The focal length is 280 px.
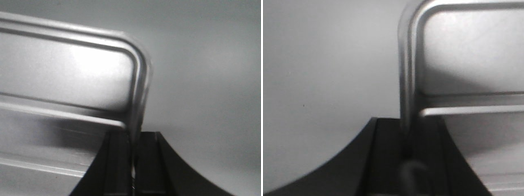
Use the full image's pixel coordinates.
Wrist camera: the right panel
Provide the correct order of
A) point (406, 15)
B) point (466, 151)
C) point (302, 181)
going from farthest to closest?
point (466, 151) > point (406, 15) > point (302, 181)

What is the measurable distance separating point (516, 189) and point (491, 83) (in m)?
0.066

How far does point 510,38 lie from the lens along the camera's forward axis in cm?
12.8

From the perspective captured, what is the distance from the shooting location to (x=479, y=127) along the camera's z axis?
0.142m

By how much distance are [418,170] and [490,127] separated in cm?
7.2

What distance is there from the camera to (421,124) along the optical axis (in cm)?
11.0

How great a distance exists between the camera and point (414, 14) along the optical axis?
0.114 metres

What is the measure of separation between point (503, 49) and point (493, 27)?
0.012m

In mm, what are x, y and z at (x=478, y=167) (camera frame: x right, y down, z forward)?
(45, 37, 151)

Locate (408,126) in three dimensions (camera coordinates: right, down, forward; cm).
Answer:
(0.6, 1.1, 11.0)

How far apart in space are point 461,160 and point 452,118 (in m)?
0.049

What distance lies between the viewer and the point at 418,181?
79 mm

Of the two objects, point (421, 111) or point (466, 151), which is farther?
point (466, 151)

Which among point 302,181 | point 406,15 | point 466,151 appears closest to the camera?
point 302,181

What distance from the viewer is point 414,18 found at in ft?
0.378

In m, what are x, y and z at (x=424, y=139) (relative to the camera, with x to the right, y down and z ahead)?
(0.011, 0.015, 0.101)

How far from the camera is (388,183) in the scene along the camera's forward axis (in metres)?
0.083

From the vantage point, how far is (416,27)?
11.6 cm

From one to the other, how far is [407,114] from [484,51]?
5.0 centimetres

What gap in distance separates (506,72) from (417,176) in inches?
3.10

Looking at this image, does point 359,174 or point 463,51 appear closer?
point 359,174

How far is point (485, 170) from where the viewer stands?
153 millimetres
